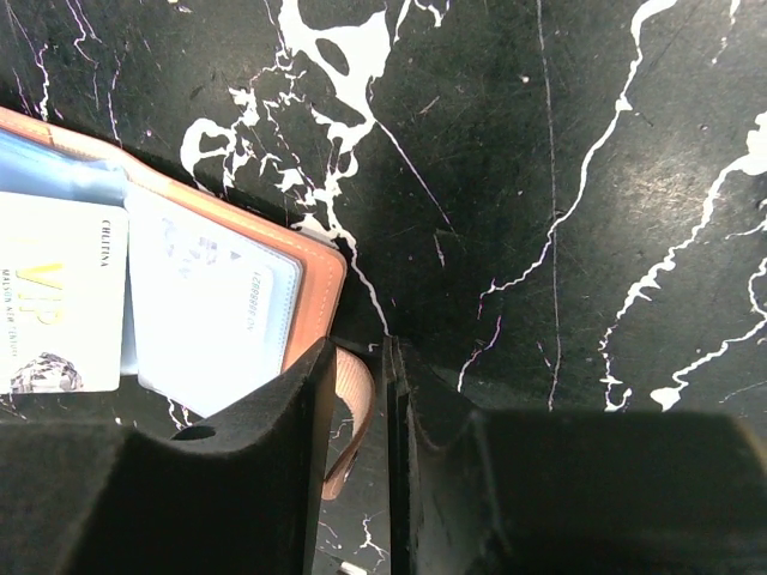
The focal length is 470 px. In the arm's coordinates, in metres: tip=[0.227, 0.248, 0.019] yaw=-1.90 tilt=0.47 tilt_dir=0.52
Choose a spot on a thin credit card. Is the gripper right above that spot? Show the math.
Thin credit card: at (213, 292)
Going straight down, the gripper lands at: (365, 334)
Offset right in the picture ≈ -0.046 m
Offset up in the picture ≈ 0.014 m
Picture right, in the arm's axes = (cos(yaw), sin(yaw)) = (cos(-1.90), sin(-1.90)) = (-0.323, -0.946)
Picture up, in the arm's axes = (-sin(yaw), cos(yaw)) = (0.946, -0.323)
Move = offset right * picture right + offset up * picture up = -0.046 * (-0.323, -0.946) + 0.014 * (0.946, -0.323) = (0.028, 0.039) m
Target = tip + move = (0.227, 0.248) + (0.028, 0.039) = (0.255, 0.287) m
Length of the move = sqrt(0.028^2 + 0.039^2) = 0.048 m
Lined up (within 0.02 m)? 0.048 >= 0.02, so no
